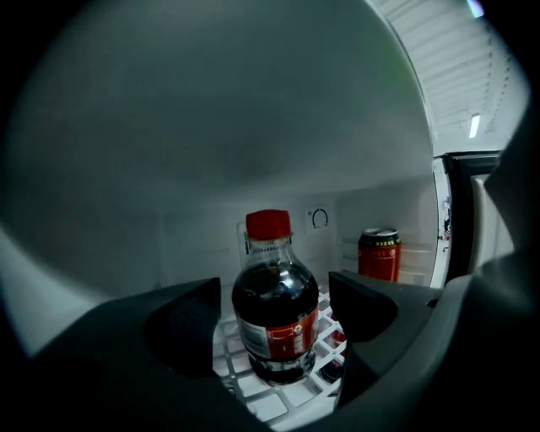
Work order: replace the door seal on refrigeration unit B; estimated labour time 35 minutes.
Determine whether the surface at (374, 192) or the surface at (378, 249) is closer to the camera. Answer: Of the surface at (374, 192) and the surface at (378, 249), the camera is closer to the surface at (378, 249).
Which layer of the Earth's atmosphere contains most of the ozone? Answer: The stratosphere
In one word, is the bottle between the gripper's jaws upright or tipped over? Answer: Upright
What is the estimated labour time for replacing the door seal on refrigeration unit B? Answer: The estimated labour time is 35 minutes.
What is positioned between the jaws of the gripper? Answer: A bottle of dark liquid
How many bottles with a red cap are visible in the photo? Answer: One bottle
